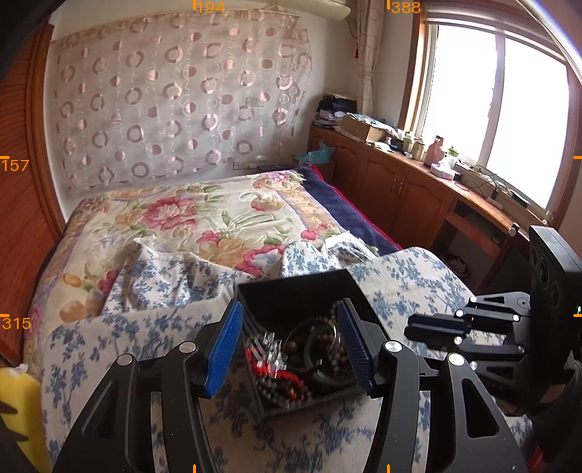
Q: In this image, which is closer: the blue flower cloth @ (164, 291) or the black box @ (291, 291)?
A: black box
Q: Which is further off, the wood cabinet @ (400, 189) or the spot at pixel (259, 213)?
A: wood cabinet @ (400, 189)
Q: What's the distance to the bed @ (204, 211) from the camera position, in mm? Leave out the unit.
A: 934
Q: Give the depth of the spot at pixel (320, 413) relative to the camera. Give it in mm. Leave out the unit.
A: 167
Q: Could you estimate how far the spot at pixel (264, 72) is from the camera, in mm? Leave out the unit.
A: 1431
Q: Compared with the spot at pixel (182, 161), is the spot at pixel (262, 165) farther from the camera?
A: yes
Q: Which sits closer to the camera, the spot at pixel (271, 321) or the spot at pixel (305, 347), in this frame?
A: spot at pixel (305, 347)
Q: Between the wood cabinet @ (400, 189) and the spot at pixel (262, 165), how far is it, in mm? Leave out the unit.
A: 1244
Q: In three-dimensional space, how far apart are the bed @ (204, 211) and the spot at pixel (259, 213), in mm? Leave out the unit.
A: 251
